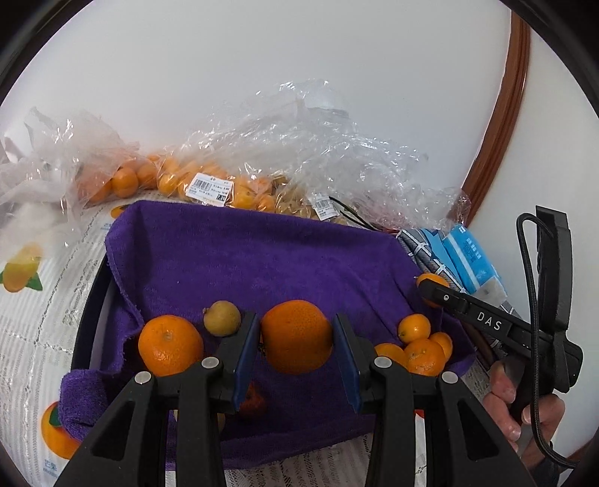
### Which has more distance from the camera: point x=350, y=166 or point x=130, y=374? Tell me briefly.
Of point x=130, y=374 and point x=350, y=166, the one sitting further away is point x=350, y=166.

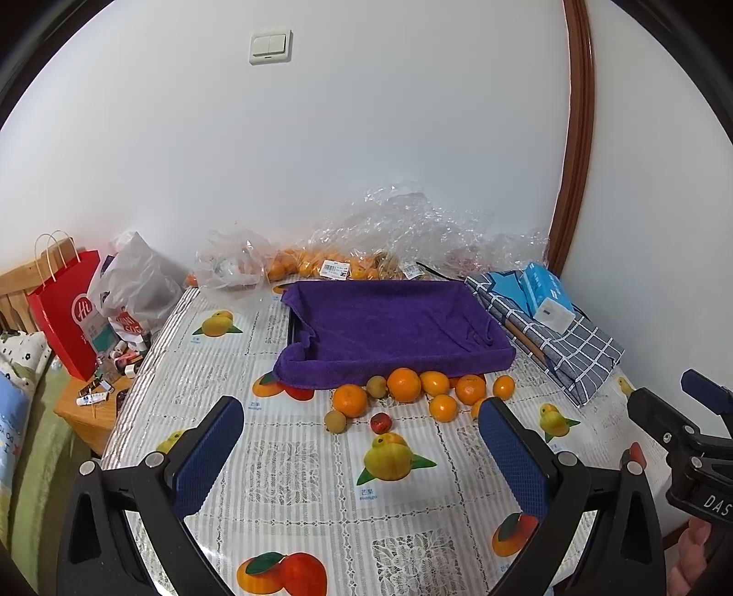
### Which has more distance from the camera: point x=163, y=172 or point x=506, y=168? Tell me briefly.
Of point x=506, y=168 and point x=163, y=172, the one sitting further away is point x=506, y=168.

